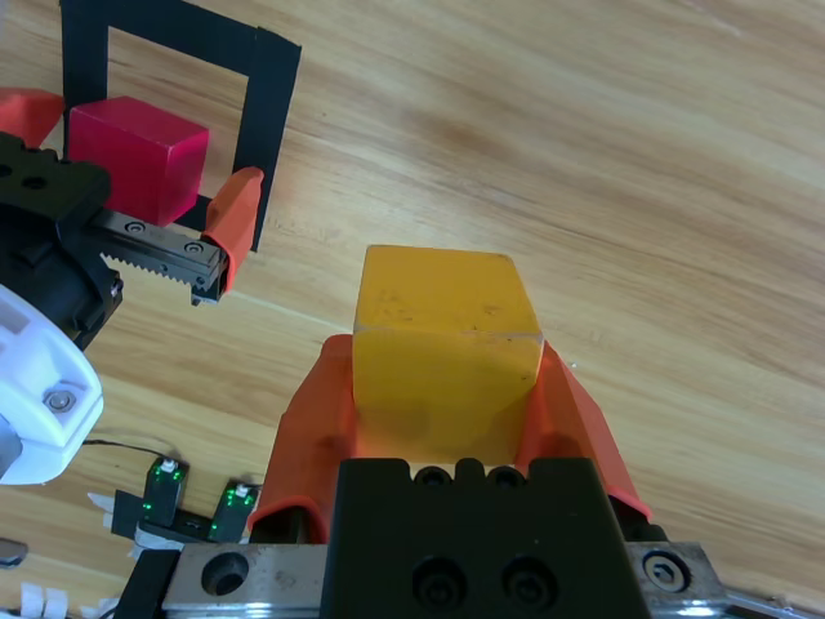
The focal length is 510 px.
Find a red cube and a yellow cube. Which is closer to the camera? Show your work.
Red cube: at (150, 148), depth ≈ 20.4 cm
Yellow cube: at (447, 341), depth ≈ 11.5 cm
Depths: 11.5 < 20.4
Closer: yellow cube
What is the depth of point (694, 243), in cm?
24.7
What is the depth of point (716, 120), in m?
0.22
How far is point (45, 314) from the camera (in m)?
0.14
